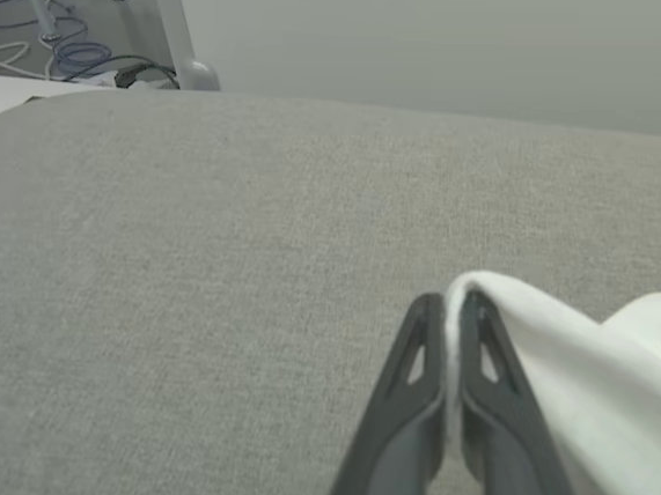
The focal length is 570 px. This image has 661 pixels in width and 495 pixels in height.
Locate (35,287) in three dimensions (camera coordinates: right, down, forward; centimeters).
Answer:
(-12.8, 1.8, 27.1)

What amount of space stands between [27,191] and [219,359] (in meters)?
0.169

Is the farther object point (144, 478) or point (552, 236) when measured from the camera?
point (552, 236)

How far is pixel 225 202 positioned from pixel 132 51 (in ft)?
3.654

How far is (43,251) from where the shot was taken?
0.947ft

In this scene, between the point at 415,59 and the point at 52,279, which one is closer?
the point at 52,279

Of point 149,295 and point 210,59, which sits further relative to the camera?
point 210,59

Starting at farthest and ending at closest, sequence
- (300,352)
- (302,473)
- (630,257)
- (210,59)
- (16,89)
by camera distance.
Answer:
(16,89)
(210,59)
(630,257)
(300,352)
(302,473)

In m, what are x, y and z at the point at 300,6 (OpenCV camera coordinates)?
(-0.029, -0.250, 0.608)

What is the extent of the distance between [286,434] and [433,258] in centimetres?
10.6

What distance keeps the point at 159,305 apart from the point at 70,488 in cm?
8.0

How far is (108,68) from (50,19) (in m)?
0.252

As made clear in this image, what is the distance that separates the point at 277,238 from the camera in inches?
11.00

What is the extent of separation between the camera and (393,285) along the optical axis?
0.823 feet

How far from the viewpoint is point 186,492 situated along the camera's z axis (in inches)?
7.59

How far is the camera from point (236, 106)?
0.393 meters

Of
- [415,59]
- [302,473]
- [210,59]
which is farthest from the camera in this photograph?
[210,59]

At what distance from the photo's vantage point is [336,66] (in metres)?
0.642

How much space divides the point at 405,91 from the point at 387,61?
0.039 meters

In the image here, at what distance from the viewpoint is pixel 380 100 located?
0.650m

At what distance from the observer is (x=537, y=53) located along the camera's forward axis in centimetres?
55.7

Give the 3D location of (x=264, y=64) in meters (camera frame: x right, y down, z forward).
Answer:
(-0.072, -0.208, 0.670)

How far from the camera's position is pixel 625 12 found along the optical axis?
0.502 meters
